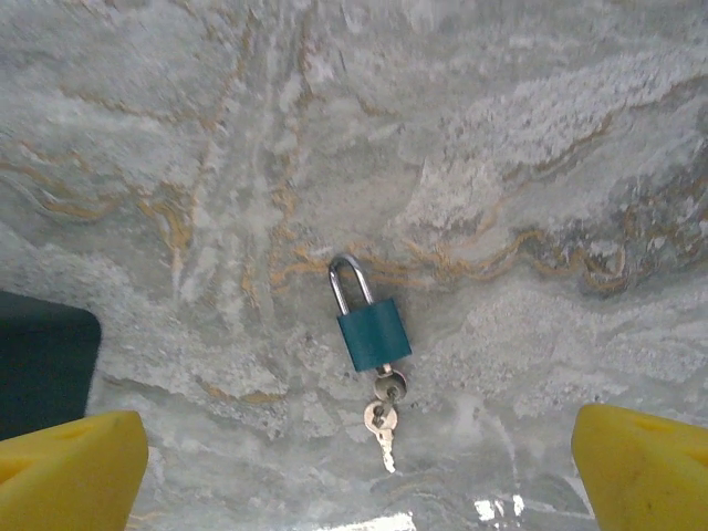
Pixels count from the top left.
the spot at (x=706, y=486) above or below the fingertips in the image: below
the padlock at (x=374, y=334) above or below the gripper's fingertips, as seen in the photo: above
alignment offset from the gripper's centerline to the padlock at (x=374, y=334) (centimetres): 1 right / 3 down
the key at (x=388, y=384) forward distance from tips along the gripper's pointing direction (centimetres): 7
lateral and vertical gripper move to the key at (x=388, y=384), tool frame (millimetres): 12 right / 51 down
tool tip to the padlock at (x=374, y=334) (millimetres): 82
